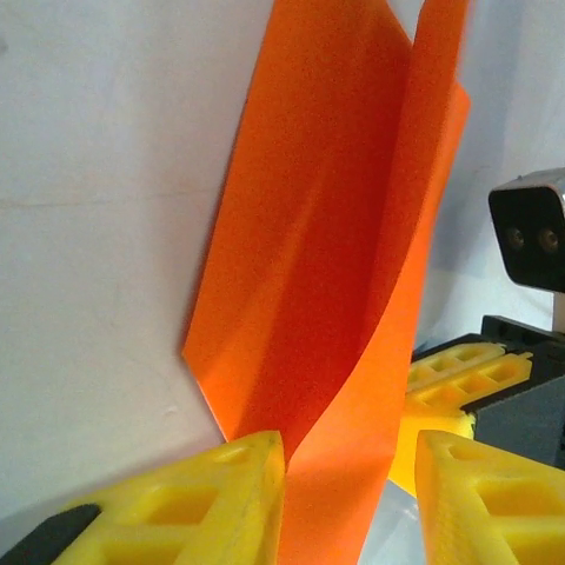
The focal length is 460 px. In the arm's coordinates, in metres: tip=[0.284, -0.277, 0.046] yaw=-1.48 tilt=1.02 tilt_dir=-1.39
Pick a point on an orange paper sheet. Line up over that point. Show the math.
Orange paper sheet: at (298, 346)
Where the gripper would land: (246, 410)
Gap right in the image ≈ 0.018 m
Gap up in the image ≈ 0.008 m
Image right, in the arm's axes = (cos(yaw), sin(yaw)) = (cos(-1.48), sin(-1.48)) = (0.091, -0.996)
Image up, in the arm's axes = (-sin(yaw), cos(yaw)) = (0.996, 0.091)
Move = gap right × image right + gap up × image up = 0.018 × (0.091, -0.996) + 0.008 × (0.996, 0.091) = (0.010, -0.017) m
Target = tip + move = (0.284, -0.277) + (0.010, -0.017) = (0.294, -0.294) m
Length of the move = √(0.010² + (-0.017)²) = 0.01972 m
Lined up before the move (within 0.02 m)? 0.01972 < 0.02, so yes
